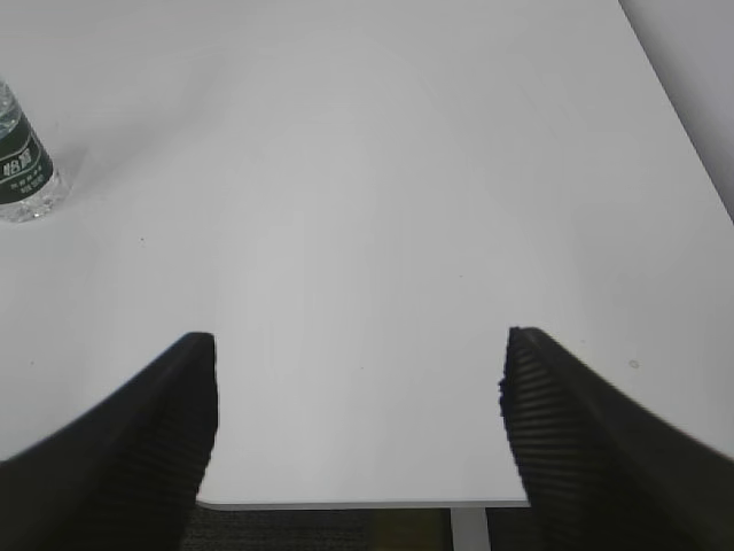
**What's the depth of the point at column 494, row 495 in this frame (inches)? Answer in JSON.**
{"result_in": 13.2}

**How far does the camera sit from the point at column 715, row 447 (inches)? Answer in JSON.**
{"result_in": 14.0}

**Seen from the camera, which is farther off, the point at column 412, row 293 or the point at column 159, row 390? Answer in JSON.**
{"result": "point at column 412, row 293"}

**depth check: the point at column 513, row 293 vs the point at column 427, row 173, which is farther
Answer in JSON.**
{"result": "point at column 427, row 173"}

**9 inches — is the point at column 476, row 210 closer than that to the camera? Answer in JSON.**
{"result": false}

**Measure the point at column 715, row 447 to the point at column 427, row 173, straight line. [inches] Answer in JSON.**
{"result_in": 11.3}

